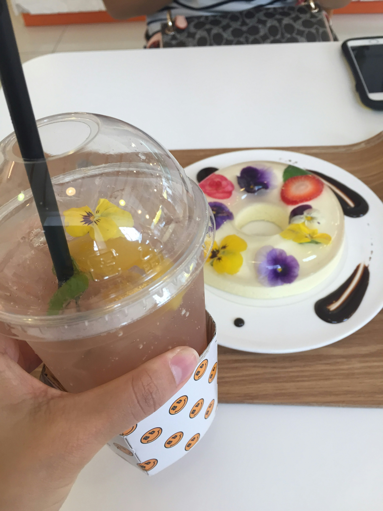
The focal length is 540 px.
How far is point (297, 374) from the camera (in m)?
0.406
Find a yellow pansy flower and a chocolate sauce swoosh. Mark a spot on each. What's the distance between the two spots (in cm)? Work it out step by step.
Yellow pansy flower: pixel (97, 221), depth ≈ 30.0 cm
Chocolate sauce swoosh: pixel (345, 196), depth ≈ 52.2 cm
Gap in the image plane ≈ 20.4 cm
Depth gap = 52.2 − 30.0 = 22.2 cm
Distance = √(gap in the image plane² + depth gap²) = √(20.4² + 22.2²) = 30.1 cm
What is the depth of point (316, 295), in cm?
45.3
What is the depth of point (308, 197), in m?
0.495
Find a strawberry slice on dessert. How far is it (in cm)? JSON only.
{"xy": [301, 189], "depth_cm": 50.1}
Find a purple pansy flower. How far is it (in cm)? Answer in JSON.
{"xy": [276, 267], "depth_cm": 45.5}
